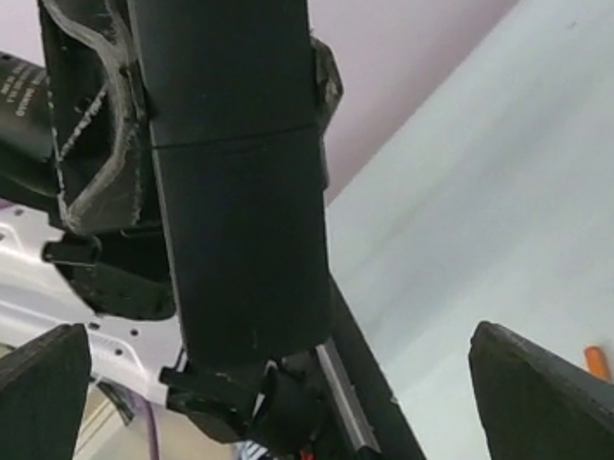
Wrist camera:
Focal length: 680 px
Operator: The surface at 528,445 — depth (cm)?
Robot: It's 11.3 cm away.
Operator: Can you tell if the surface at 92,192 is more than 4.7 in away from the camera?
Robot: yes
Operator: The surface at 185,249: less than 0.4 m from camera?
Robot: yes
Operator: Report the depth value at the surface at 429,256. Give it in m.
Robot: Maybe 0.601 m.
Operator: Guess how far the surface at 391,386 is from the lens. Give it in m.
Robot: About 0.550 m.
